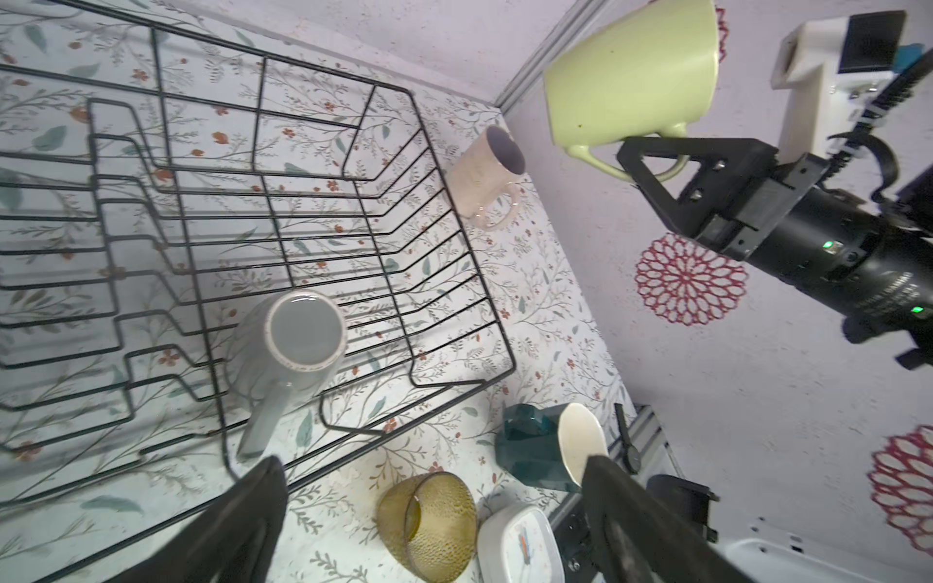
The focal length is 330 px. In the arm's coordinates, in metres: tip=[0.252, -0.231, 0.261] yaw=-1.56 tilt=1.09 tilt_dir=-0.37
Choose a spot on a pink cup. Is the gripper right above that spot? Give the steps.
Pink cup: at (480, 177)
Where the gripper would land: (310, 476)
Error right in the image ≈ 0.184 m
Error up in the image ≈ 0.362 m
Image right, in the arm's axes = (cos(yaw), sin(yaw)) = (cos(-1.56), sin(-1.56)) = (0.011, -1.000)
Image up, in the arm's axes = (-sin(yaw), cos(yaw)) = (1.000, 0.011)
Move = error right · image right + error up · image up = 0.184 · (0.011, -1.000) + 0.362 · (1.000, 0.011) = (0.364, -0.180) m
Target = tip + move = (0.252, -0.231) + (0.364, -0.180) = (0.616, -0.411) m
Distance to move = √(0.364² + (-0.180)²) = 0.406 m
Lined up (within 0.02 m)? 0.406 ≥ 0.02, so no
